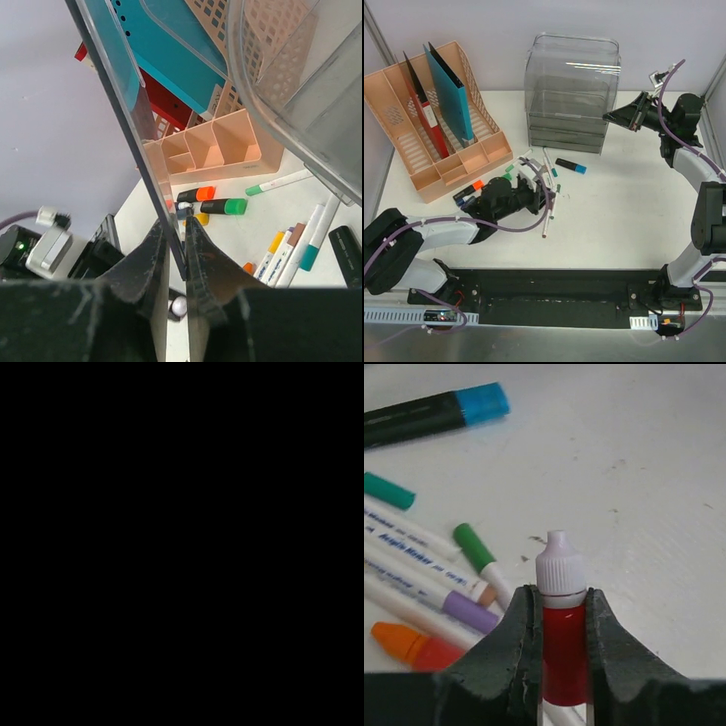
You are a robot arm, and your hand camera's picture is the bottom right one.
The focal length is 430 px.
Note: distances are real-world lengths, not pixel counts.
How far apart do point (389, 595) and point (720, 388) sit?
0.308 meters

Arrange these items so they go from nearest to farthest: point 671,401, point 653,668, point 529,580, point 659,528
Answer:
point 653,668 → point 529,580 → point 659,528 → point 671,401

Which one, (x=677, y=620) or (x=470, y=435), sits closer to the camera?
(x=677, y=620)

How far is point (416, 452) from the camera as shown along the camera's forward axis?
0.901 feet

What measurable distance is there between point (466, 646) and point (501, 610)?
0.030 metres

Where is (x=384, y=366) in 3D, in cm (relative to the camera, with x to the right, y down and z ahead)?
(-11.0, -12.3, 29.9)

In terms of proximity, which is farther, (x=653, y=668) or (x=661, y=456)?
(x=661, y=456)

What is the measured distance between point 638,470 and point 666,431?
0.048 metres

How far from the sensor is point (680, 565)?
0.275 m

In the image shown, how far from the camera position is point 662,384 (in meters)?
0.343

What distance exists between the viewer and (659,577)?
0.882 feet

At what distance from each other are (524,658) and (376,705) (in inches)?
2.14

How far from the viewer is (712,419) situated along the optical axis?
336mm

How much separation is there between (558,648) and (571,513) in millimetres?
191

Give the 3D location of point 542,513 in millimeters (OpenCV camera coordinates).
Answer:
(-1, -20, 273)

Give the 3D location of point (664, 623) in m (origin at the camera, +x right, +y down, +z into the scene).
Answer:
(0.073, 0.048, 0.256)

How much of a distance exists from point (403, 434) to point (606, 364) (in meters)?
0.172

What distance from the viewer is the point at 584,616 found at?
0.115 meters

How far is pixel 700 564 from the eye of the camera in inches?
10.94

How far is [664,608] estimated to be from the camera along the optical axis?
0.854 feet

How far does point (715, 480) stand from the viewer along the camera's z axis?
310 millimetres

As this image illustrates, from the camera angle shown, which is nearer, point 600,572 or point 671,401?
point 600,572

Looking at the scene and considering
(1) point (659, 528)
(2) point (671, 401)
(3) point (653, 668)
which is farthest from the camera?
(2) point (671, 401)
